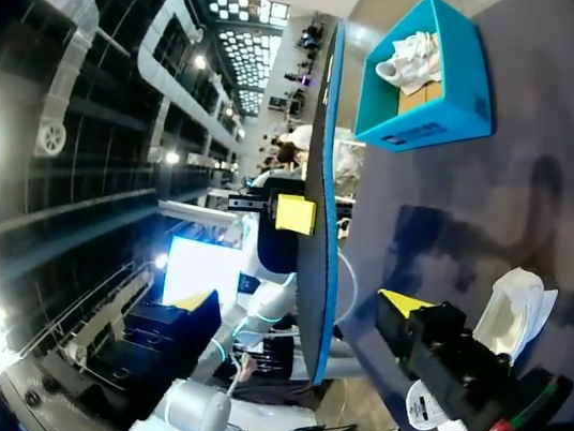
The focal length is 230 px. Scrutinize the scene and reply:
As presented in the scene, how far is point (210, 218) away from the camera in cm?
632.9

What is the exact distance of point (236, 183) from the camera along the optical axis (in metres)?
7.417

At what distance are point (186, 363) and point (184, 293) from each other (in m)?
1.922

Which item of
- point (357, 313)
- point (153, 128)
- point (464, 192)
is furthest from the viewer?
point (153, 128)

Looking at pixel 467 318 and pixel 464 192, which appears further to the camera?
pixel 464 192

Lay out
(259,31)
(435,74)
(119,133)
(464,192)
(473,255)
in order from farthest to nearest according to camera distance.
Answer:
(259,31) → (119,133) → (435,74) → (464,192) → (473,255)

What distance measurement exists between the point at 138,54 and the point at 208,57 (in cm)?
335.7

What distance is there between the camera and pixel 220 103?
723.5cm

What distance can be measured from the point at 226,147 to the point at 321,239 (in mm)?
8008

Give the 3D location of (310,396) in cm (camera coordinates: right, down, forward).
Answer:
(25.7, 232.0, 220.1)

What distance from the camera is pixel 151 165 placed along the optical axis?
5.610 meters

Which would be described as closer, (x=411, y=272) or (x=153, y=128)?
(x=411, y=272)

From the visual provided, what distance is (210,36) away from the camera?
5685 millimetres

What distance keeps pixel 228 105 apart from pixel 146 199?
14.225 ft

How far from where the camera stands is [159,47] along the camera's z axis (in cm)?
395.2

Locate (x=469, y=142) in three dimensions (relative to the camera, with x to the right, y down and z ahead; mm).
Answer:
(357, -144, 318)

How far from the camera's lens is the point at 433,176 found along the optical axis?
43.1 cm

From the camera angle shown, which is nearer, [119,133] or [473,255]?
[473,255]

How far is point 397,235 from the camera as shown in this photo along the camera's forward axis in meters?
0.544

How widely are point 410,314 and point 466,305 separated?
34.9 cm

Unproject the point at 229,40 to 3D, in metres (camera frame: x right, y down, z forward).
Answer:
(-2.097, -6.058, 5.924)

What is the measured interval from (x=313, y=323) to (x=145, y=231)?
7015 millimetres

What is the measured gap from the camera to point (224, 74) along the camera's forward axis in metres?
6.906
